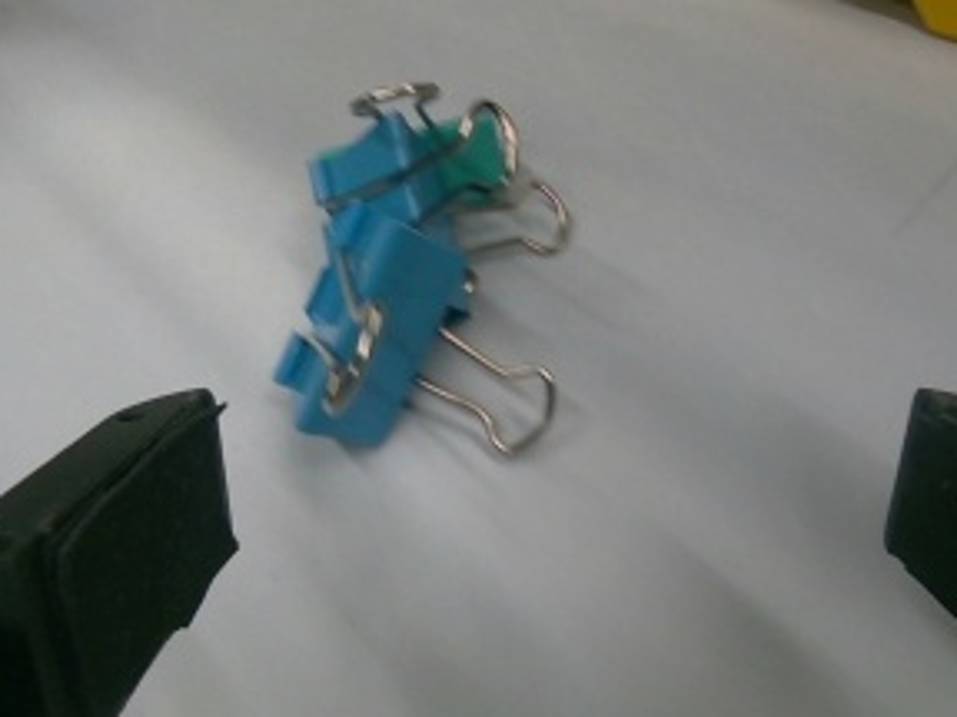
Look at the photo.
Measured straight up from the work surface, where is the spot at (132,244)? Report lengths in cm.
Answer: around 0.0cm
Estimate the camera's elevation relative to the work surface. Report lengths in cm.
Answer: around 12.3cm
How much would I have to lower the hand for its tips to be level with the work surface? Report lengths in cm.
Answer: around 2.5cm
